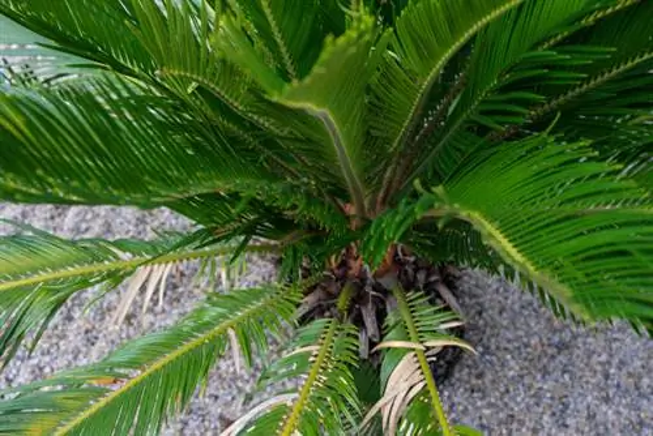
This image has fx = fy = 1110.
- At what distance from the camera does the frond midrib at pixel (512,255) appear in m?
- approximately 1.87 m
- How far off is the spot at pixel (254,142) from whoever took this picture in m?
- approximately 2.49 m
- What's the depth of the spot at pixel (163,24) in this frame in m?
- approximately 2.07 m
- Range to the spot at pixel (46,308) in m?
- approximately 2.44 m
- Can you measure the spot at pixel (46,308) to the frond midrib at pixel (512,255) in m?
- approximately 1.10 m
- Distance of the spot at pixel (532,112) from the lens in m?
- approximately 2.50 m
- how far the spot at pixel (254,142) from the spot at pixel (163,24)
I need it in m.
- approximately 0.48 m
